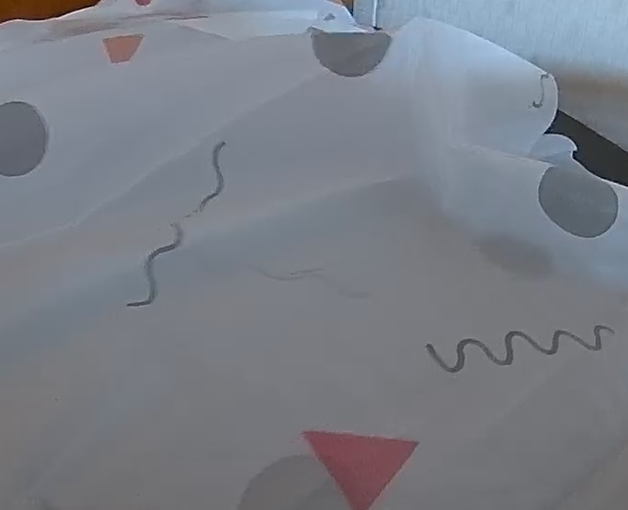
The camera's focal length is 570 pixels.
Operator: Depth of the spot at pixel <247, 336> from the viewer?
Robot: 15.4 cm
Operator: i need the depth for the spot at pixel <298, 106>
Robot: 20.9 cm
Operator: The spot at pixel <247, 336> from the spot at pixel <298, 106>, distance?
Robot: 9.6 cm
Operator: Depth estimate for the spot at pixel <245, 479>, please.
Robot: 11.9 cm
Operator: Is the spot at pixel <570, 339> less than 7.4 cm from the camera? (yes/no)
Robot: no
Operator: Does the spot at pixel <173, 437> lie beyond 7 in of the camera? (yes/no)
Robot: no
